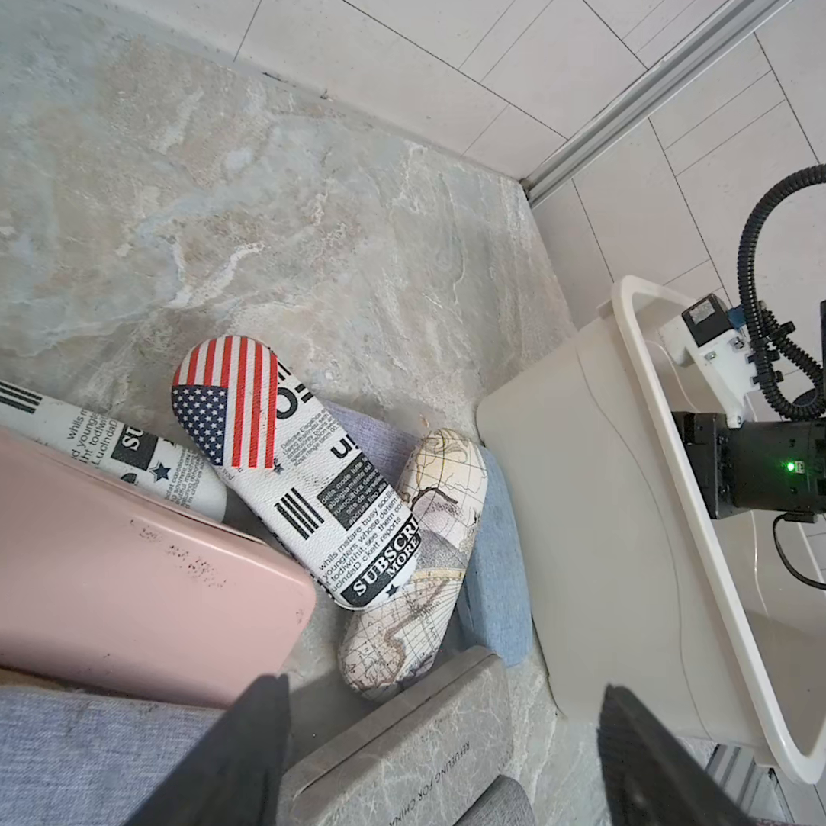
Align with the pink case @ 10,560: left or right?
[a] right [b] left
b
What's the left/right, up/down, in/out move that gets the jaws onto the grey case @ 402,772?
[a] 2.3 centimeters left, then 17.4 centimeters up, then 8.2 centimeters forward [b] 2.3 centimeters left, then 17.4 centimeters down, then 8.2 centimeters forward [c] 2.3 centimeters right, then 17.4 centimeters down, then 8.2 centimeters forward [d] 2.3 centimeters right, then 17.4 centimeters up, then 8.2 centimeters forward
b
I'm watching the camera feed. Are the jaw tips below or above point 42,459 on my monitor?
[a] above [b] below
b
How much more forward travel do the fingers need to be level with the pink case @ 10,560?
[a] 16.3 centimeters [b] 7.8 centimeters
b
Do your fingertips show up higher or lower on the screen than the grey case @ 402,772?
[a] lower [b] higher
b
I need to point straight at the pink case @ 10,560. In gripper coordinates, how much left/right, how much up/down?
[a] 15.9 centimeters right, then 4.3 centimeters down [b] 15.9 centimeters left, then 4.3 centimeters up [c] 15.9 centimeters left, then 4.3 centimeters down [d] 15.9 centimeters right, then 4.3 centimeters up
c
